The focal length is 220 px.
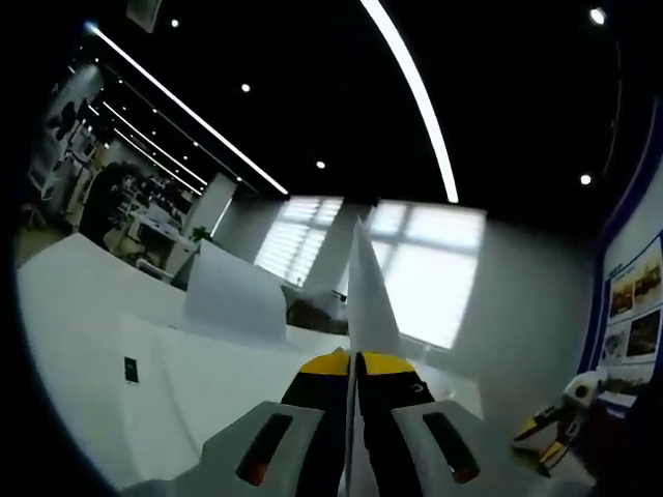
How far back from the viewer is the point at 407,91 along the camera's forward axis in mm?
1831

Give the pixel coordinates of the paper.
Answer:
[368,285]

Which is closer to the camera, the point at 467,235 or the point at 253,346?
the point at 253,346

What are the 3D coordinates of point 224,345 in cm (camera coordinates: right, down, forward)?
(-17.3, 12.9, 24.0)

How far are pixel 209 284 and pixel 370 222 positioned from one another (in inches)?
125.01

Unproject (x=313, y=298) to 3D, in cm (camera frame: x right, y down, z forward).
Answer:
(-47.7, 60.3, 267.0)

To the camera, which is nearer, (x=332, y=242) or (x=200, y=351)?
(x=200, y=351)

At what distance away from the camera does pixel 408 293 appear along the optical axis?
8.576 feet

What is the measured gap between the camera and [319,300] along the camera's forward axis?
2617 millimetres

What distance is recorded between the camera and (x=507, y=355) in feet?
5.55

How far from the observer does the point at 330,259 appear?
3398 millimetres

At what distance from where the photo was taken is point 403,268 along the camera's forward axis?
2.79m

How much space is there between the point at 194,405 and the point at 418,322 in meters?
2.58

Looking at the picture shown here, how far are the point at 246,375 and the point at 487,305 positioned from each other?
2532 millimetres

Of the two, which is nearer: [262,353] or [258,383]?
[258,383]

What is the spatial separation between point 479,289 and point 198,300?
2593 millimetres

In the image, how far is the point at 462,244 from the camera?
2.52 m

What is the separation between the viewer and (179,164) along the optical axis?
13.478 feet
